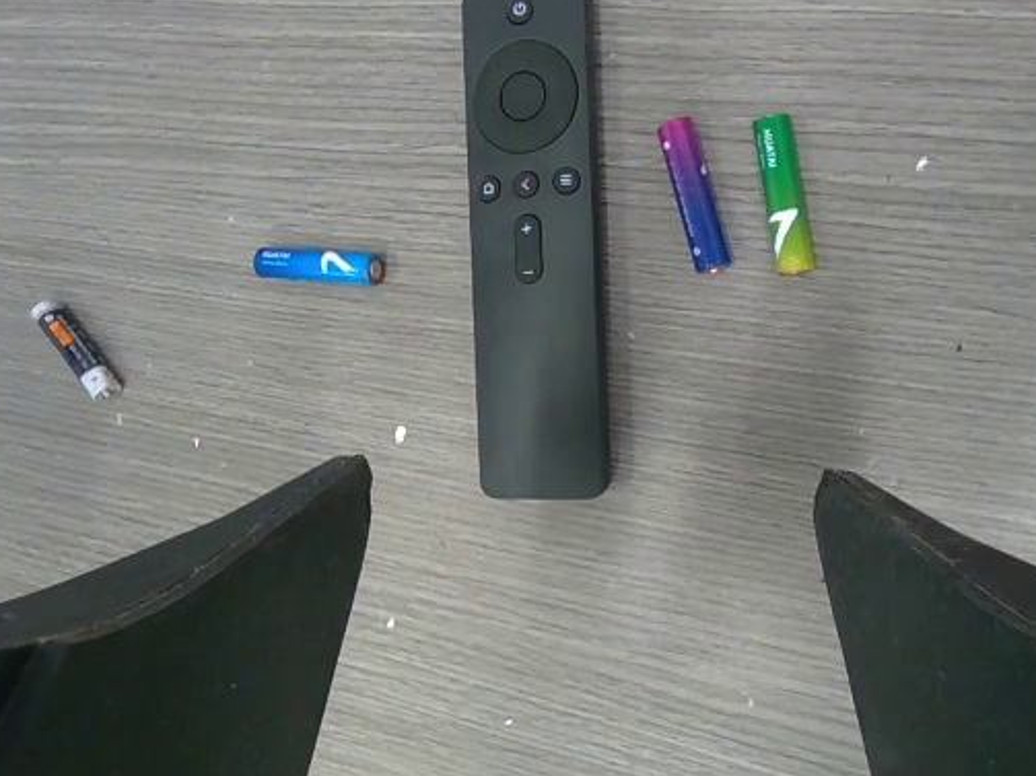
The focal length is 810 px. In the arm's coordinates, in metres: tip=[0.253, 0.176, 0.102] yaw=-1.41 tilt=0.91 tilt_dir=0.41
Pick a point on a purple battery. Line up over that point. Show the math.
Purple battery: pixel (695, 194)
Going straight down, the gripper lands at: (685, 445)
Offset right in the picture: about 0.004 m
Offset up in the picture: about 0.070 m
Picture right, in the arm's axes = (cos(yaw), sin(yaw)) = (cos(-1.41), sin(-1.41)) = (0.160, -0.987)
Picture up, in the arm's axes = (-sin(yaw), cos(yaw)) = (0.987, 0.160)
Move = offset right * picture right + offset up * picture up = 0.004 * (0.160, -0.987) + 0.070 * (0.987, 0.160) = (0.070, 0.007) m
New position = tip + move = (0.253, 0.176) + (0.070, 0.007) = (0.323, 0.183) m
Distance to move = sqrt(0.070^2 + 0.007^2) = 0.070 m
Lined up before the move (within 0.02 m)? 0.070 >= 0.02, so no
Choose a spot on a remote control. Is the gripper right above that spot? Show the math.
Remote control: pixel (536, 241)
Going straight down, the gripper lands at: (685, 445)
Offset right in the picture: about -0.039 m
Offset up in the picture: about 0.058 m
Picture right, in the arm's axes = (cos(yaw), sin(yaw)) = (cos(-1.41), sin(-1.41)) = (0.160, -0.987)
Picture up, in the arm's axes = (-sin(yaw), cos(yaw)) = (0.987, 0.160)
Move = offset right * picture right + offset up * picture up = -0.039 * (0.160, -0.987) + 0.058 * (0.987, 0.160) = (0.051, 0.048) m
New position = tip + move = (0.253, 0.176) + (0.051, 0.048) = (0.304, 0.224) m
Distance to move = sqrt(0.051^2 + 0.048^2) = 0.070 m
Lined up (within 0.02 m)? 0.070 >= 0.02, so no
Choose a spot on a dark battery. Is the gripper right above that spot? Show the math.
Dark battery: pixel (77, 350)
Going straight down, the gripper lands at: (685, 445)
Offset right in the picture: about -0.215 m
Offset up in the picture: about 0.028 m
Picture right, in the arm's axes = (cos(yaw), sin(yaw)) = (cos(-1.41), sin(-1.41)) = (0.160, -0.987)
Picture up, in the arm's axes = (-sin(yaw), cos(yaw)) = (0.987, 0.160)
Move = offset right * picture right + offset up * picture up = -0.215 * (0.160, -0.987) + 0.028 * (0.987, 0.160) = (-0.007, 0.217) m
New position = tip + move = (0.253, 0.176) + (-0.007, 0.217) = (0.246, 0.393) m
Distance to move = sqrt((-0.007)^2 + 0.217^2) = 0.217 m
Lined up (within 0.02 m)? 0.217 >= 0.02, so no
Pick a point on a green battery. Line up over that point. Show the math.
Green battery: pixel (781, 194)
Going straight down, the gripper lands at: (685, 445)
Offset right in the picture: about 0.027 m
Offset up in the picture: about 0.069 m
Picture right, in the arm's axes = (cos(yaw), sin(yaw)) = (cos(-1.41), sin(-1.41)) = (0.160, -0.987)
Picture up, in the arm's axes = (-sin(yaw), cos(yaw)) = (0.987, 0.160)
Move = offset right * picture right + offset up * picture up = 0.027 * (0.160, -0.987) + 0.069 * (0.987, 0.160) = (0.072, -0.016) m
New position = tip + move = (0.253, 0.176) + (0.072, -0.016) = (0.325, 0.160) m
Distance to move = sqrt(0.072^2 + (-0.016)^2) = 0.074 m
Lined up before the move (within 0.02 m)? 0.074 >= 0.02, so no
